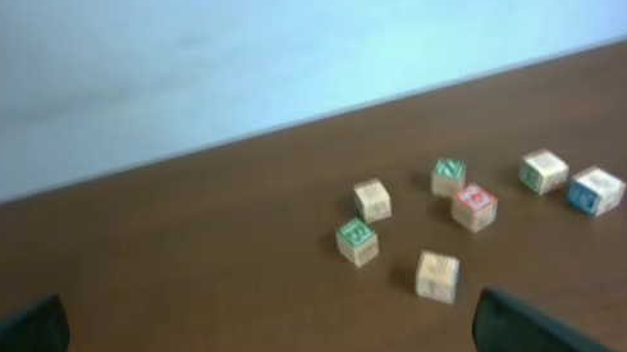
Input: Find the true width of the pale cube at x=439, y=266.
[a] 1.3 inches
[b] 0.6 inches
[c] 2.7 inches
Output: a
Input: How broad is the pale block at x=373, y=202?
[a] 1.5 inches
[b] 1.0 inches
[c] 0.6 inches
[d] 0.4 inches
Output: a
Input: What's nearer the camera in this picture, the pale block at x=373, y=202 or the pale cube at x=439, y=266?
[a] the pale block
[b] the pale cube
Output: b
